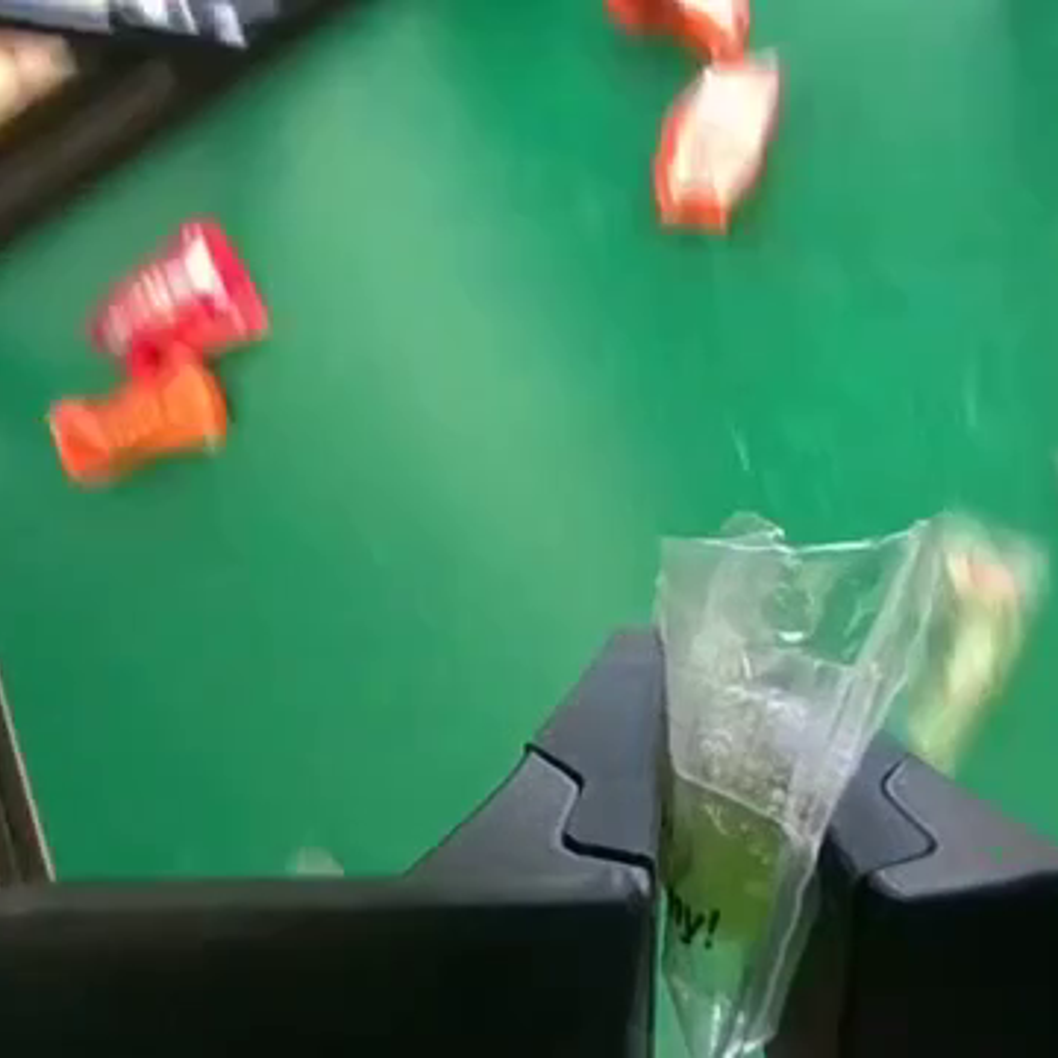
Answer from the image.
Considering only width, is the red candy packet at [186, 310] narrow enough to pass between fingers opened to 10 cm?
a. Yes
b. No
a
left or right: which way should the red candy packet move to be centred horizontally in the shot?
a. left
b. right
b
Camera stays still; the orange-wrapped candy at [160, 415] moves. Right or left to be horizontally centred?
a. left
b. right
b
